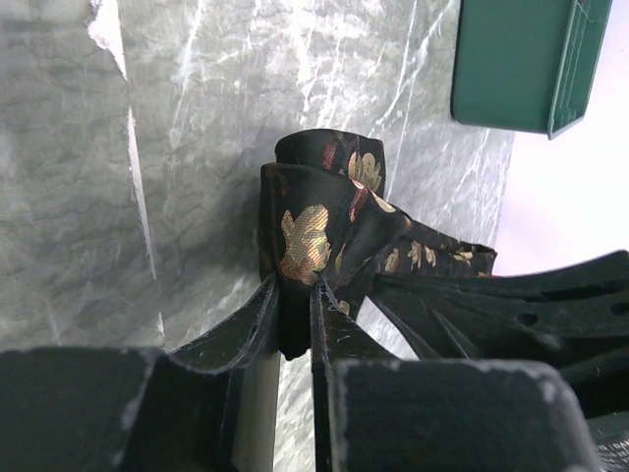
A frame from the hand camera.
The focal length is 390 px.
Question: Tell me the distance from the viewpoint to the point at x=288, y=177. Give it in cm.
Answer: Approximately 12.8 centimetres

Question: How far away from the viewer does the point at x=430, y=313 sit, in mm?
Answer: Approximately 194 millimetres

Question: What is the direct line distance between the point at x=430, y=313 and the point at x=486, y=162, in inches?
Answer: Approximately 14.2 inches

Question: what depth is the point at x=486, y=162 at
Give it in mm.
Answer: Approximately 487 millimetres

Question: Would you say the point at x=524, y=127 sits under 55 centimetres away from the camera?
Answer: Yes

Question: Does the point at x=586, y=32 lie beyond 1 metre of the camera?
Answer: No

